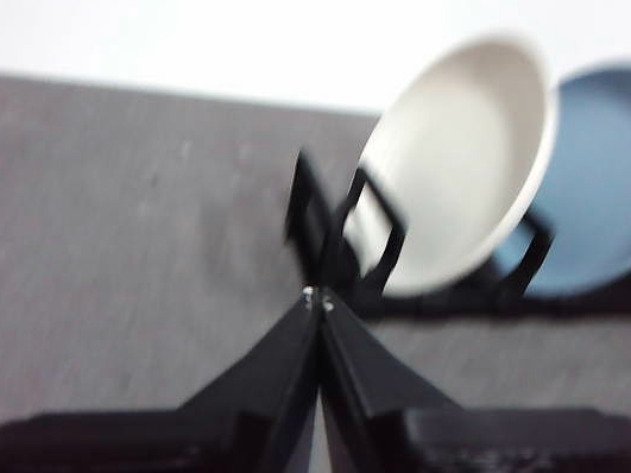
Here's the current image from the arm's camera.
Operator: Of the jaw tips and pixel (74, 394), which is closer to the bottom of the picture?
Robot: pixel (74, 394)
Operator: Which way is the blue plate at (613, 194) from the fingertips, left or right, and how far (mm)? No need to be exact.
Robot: right by 229
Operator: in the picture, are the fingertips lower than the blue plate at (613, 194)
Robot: yes
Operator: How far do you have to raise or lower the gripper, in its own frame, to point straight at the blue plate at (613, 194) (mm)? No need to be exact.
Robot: down by 73
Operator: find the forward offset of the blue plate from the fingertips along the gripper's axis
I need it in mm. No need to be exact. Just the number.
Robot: 280
